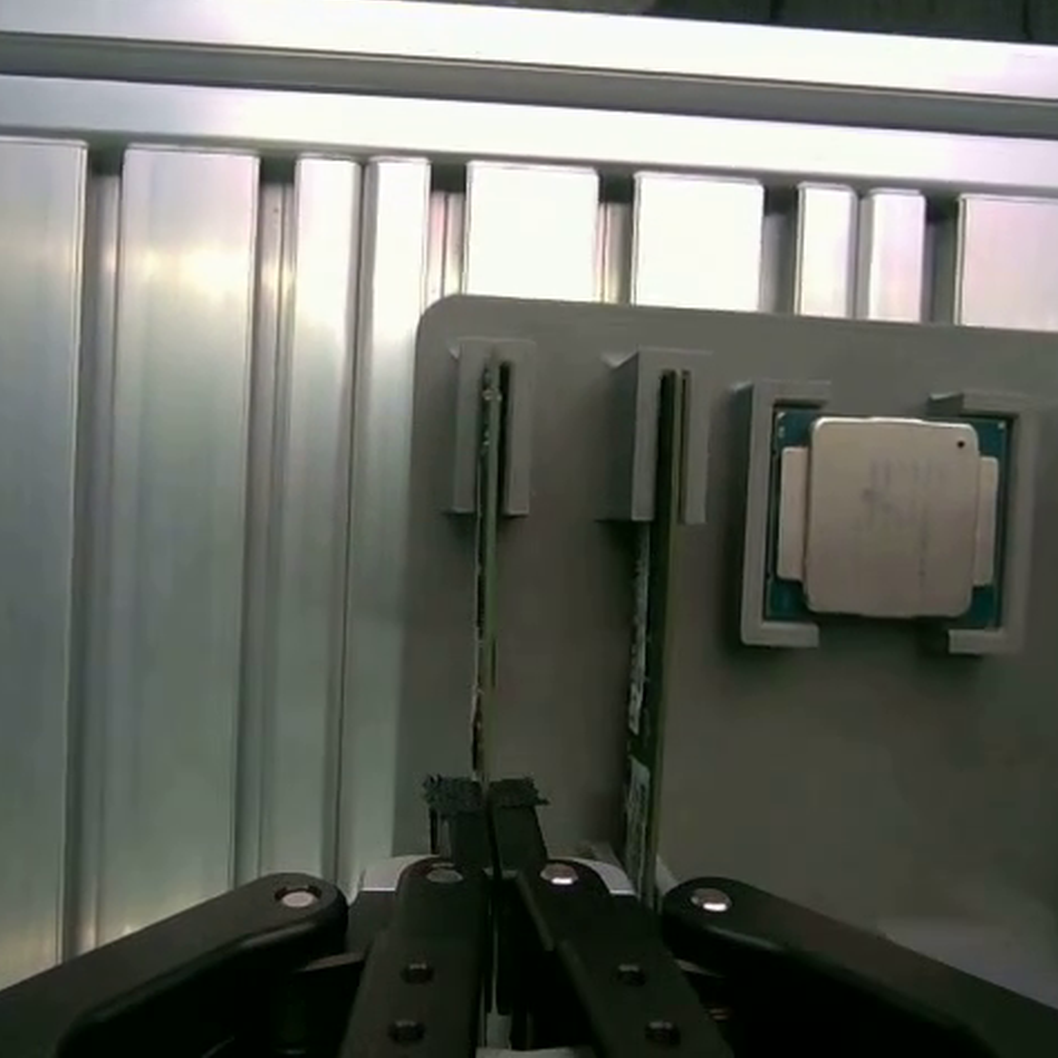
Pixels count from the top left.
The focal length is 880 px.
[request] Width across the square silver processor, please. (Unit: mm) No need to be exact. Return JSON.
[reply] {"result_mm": 39}
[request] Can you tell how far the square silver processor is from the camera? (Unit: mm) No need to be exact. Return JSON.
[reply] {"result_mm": 189}
